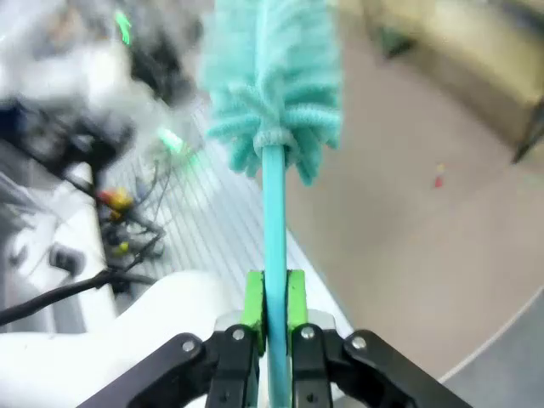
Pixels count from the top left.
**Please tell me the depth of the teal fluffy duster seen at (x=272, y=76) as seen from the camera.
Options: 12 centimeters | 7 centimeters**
12 centimeters

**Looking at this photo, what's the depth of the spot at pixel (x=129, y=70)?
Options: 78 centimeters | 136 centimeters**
78 centimeters

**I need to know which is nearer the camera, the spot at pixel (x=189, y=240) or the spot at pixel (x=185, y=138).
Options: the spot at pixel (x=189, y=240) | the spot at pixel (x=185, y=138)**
the spot at pixel (x=189, y=240)

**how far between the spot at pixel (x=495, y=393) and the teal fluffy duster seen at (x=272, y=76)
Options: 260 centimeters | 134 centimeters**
134 centimeters

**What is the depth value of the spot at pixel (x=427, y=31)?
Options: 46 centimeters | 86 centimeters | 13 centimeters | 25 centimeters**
46 centimeters

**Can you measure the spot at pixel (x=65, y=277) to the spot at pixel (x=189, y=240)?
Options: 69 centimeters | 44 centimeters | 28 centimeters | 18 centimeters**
44 centimeters

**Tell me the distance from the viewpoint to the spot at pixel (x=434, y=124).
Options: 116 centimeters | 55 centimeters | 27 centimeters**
55 centimeters

